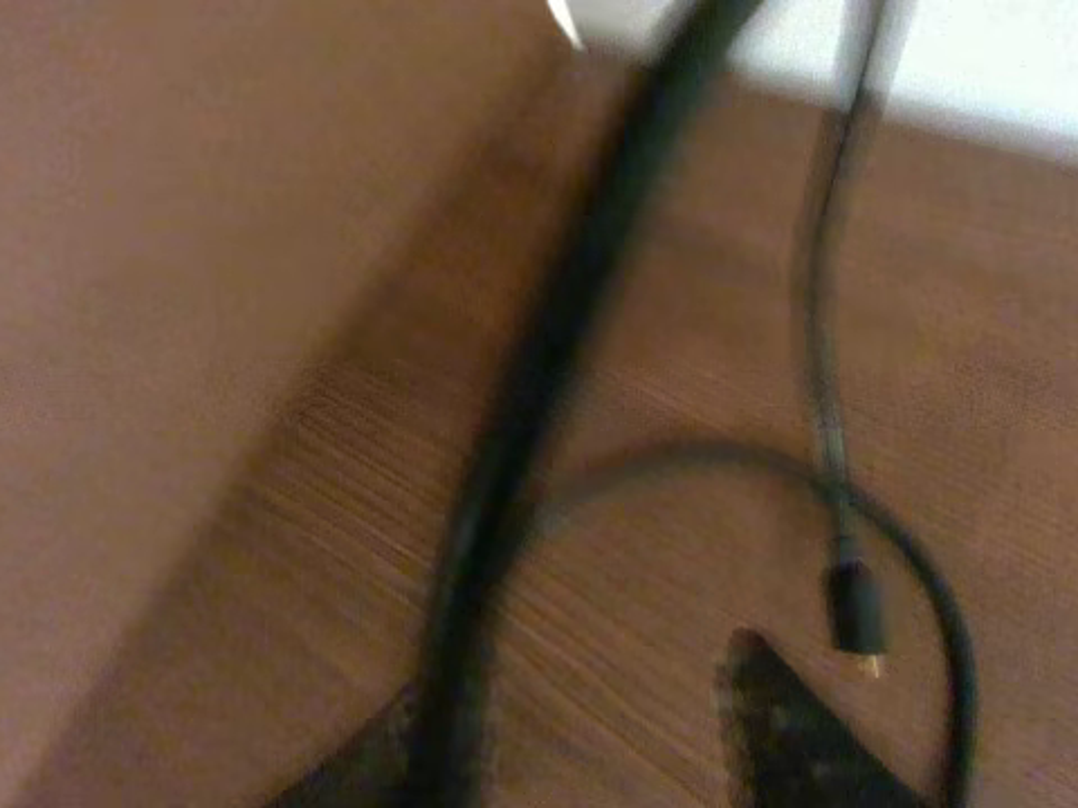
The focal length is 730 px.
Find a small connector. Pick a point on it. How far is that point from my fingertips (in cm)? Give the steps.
Where the fingertips would meet: at (618, 663), depth ≈ 9.5 cm
Small connector: at (852, 591), depth ≈ 22.7 cm
Ahead = object depth - fingertip depth = 22.7 - 9.5 = 13.2 cm
Right of the fingertips ≈ 7.1 cm
Down from the fingertips ≈ 2.4 cm
Distance = sqrt(ahead^2 + right^2 + down^2) = sqrt(13.2^2 + 7.1^2 + 2.4^2) = 15.2 cm
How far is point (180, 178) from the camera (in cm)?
24.2
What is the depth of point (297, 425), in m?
0.314
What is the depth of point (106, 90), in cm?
21.7
